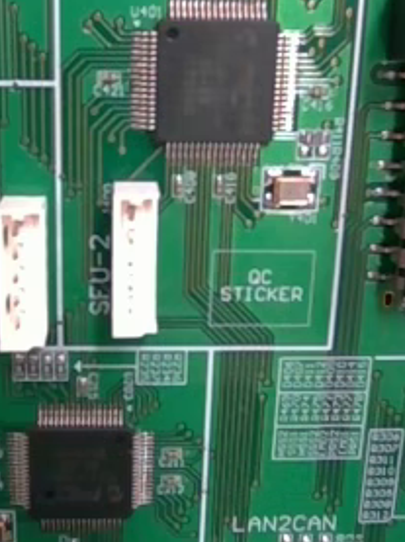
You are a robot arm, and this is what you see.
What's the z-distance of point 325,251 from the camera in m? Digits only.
0.070

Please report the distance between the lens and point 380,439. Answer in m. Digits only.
0.077

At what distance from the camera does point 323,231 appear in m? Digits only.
0.070

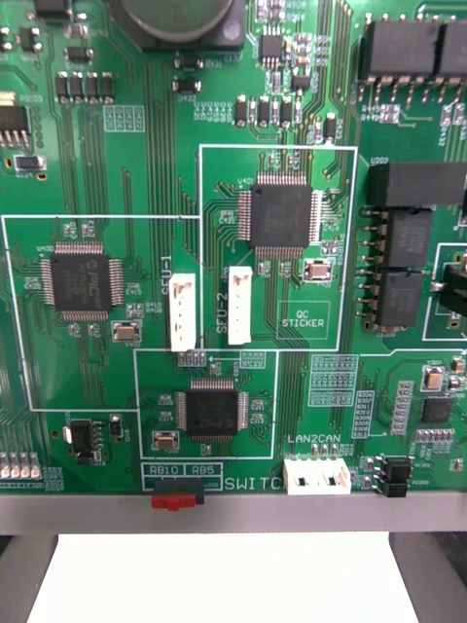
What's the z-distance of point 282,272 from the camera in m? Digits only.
0.066

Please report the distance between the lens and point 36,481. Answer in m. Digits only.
0.078

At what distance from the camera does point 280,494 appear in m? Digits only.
0.080

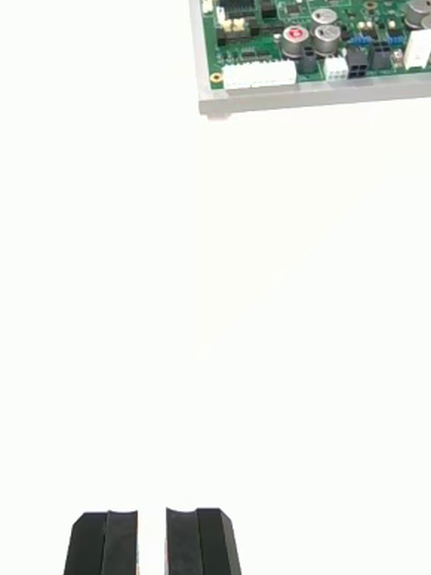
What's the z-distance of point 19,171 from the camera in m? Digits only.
0.589

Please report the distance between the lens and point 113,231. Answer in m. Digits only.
0.550

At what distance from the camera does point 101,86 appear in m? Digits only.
0.650

